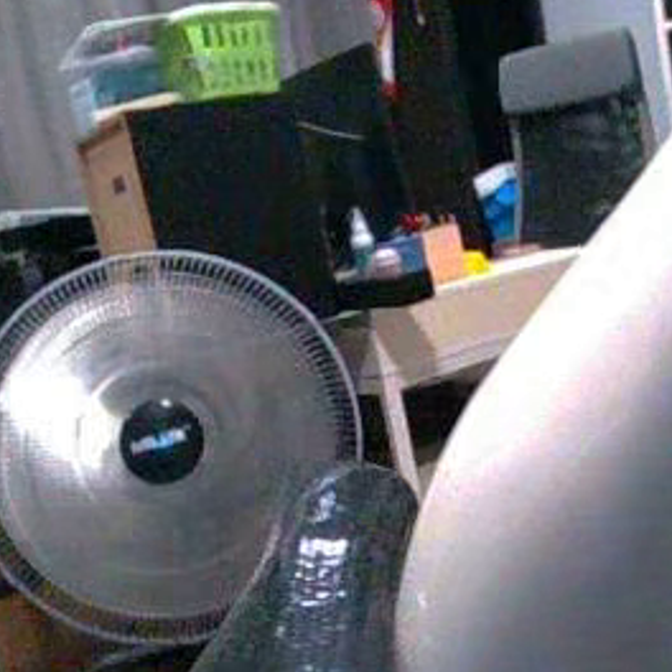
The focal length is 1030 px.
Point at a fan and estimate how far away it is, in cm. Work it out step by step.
Location: (159, 398)
Edge pixels: (18, 586), (270, 283)
Apparent span = √((270 - 18)² + (586 - 283)²) = 394 px
Physical span ≈ 41.3 cm
Distance = focal length × physical span / apparent span = 1030 × 41.3 / 394 = 108.0 cm
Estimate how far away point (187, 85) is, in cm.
128.4
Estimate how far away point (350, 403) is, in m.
1.13
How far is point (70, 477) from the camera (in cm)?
106.1
